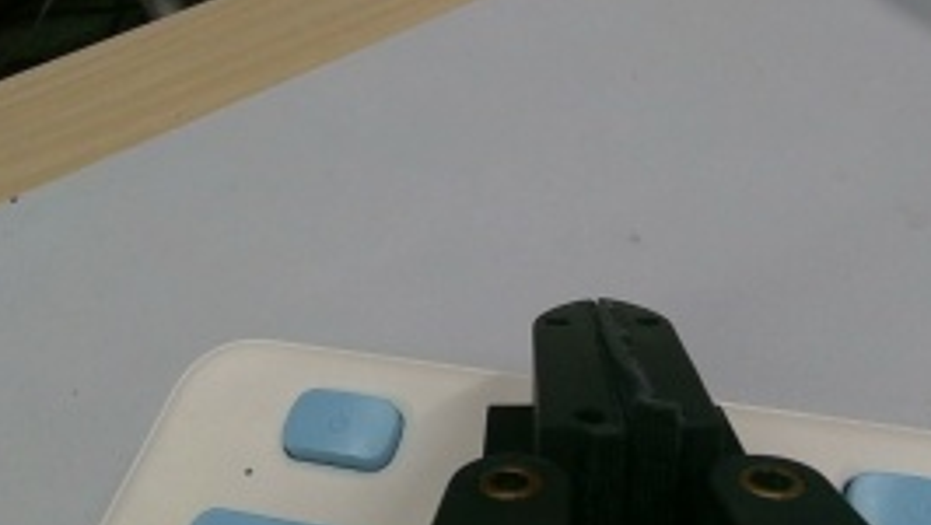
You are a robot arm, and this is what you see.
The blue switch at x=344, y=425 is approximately 1.2cm in width.
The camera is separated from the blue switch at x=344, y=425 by 11.7cm.
